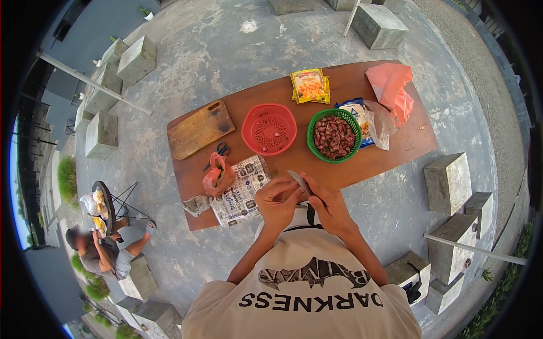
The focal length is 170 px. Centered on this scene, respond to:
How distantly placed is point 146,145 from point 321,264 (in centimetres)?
215.5

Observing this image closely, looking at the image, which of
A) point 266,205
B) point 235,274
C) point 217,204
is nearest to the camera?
point 266,205

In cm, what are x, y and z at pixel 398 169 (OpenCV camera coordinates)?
(121.8, 2.7, 143.3)

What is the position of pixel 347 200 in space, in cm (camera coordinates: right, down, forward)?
(63.0, 29.8, 145.2)

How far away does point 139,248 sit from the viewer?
4.329 feet

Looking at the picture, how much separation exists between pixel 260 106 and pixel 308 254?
61.9cm

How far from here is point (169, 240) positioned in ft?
5.13

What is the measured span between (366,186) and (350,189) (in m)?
0.16

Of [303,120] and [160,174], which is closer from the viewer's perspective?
[303,120]

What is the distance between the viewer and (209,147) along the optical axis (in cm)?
81.0

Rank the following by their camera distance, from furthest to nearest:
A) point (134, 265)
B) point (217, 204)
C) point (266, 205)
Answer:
1. point (134, 265)
2. point (217, 204)
3. point (266, 205)

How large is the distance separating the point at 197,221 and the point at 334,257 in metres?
0.70

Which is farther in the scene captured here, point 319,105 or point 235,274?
point 319,105

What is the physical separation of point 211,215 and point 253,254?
1.577 feet

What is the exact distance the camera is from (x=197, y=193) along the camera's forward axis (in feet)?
2.56

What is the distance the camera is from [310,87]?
740 mm

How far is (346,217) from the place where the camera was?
1.057 feet

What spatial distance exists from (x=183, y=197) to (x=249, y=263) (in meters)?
0.60

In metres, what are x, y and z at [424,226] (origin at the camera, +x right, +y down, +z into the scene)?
(1.718, 0.689, 1.388)

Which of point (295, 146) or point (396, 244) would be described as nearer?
point (295, 146)

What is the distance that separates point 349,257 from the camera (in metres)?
0.32

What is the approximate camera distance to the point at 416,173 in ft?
4.65

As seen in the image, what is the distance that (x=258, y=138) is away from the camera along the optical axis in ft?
2.58
